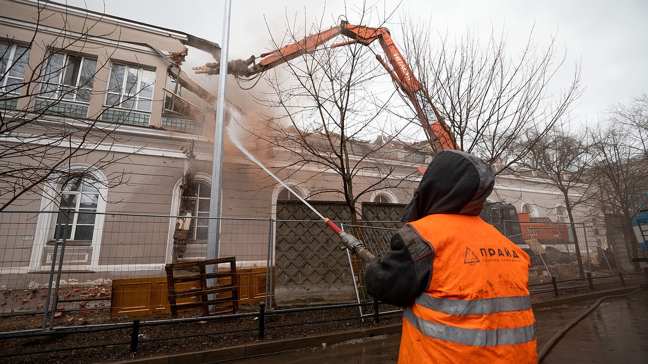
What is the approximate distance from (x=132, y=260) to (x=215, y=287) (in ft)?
9.74

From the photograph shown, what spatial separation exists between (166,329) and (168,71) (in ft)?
35.3

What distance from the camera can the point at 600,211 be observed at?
15812mm

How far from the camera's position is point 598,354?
4391mm

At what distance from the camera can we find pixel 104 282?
732 cm

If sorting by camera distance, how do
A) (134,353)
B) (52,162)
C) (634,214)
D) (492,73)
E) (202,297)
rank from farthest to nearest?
1. (634,214)
2. (52,162)
3. (492,73)
4. (202,297)
5. (134,353)

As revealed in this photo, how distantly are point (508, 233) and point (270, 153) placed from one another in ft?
32.5

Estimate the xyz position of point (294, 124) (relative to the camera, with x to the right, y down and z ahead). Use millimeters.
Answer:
(-645, -1244, 6492)

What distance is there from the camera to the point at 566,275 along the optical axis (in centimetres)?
1063

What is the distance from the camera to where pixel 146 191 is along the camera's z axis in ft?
36.3

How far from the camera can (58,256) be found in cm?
760

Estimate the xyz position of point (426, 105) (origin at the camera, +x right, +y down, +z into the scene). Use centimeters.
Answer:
(247, -184, 729)

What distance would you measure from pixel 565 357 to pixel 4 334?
7.65 meters

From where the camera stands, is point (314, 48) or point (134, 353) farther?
point (314, 48)

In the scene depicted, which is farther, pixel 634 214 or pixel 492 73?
pixel 634 214

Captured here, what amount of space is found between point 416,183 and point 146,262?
13464 mm

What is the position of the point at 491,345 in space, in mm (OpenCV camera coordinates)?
(767, 753, 1384)

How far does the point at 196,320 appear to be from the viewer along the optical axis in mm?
4641

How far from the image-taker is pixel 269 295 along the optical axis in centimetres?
641

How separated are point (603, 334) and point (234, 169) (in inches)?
454

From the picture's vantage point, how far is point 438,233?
1.50 metres

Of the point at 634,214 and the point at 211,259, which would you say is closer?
the point at 211,259

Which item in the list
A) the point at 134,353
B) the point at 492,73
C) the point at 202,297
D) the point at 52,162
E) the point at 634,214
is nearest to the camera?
the point at 134,353
